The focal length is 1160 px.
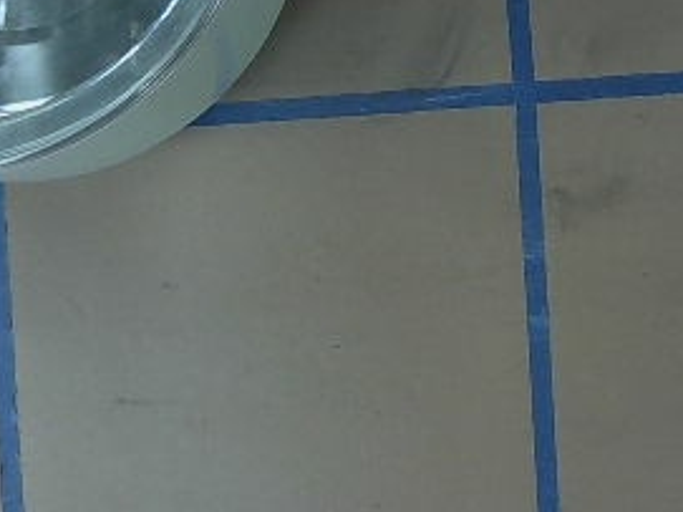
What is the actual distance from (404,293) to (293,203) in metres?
0.07

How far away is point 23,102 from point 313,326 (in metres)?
0.17

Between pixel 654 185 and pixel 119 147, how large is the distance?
9.20 inches

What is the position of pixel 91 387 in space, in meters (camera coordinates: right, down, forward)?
(-0.112, 0.058, 0.546)

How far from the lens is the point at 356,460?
54.1cm

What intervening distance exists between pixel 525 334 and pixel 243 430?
13.5cm

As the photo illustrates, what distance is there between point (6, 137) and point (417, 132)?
0.19m

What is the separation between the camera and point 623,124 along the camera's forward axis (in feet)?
1.69

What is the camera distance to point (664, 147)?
0.51 metres

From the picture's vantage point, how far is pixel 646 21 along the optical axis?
50.7 cm

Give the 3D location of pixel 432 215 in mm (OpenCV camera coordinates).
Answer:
(41, -18, 525)

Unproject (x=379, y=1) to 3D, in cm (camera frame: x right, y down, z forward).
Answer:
(1.7, -11.4, 51.5)

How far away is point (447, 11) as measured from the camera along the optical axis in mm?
513

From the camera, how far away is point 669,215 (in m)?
0.52

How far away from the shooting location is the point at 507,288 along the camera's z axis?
527 mm

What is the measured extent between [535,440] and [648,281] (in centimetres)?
8.8

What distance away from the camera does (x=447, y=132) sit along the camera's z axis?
1.705 feet

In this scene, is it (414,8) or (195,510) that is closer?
(414,8)

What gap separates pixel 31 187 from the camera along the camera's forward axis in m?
0.54
